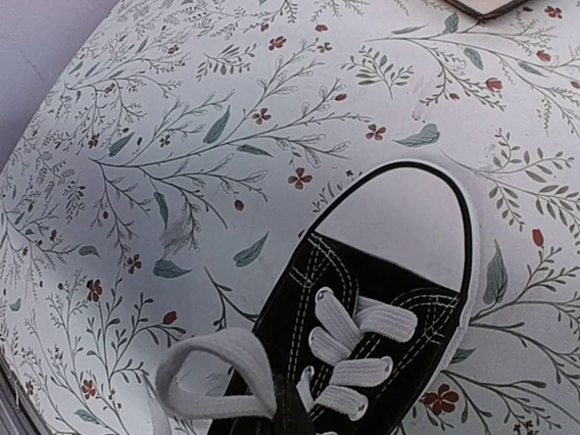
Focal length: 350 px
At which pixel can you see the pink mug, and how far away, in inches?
not in this picture
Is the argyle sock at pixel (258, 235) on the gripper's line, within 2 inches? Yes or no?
not in this picture
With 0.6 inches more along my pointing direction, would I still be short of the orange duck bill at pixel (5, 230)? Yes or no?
no orange duck bill visible
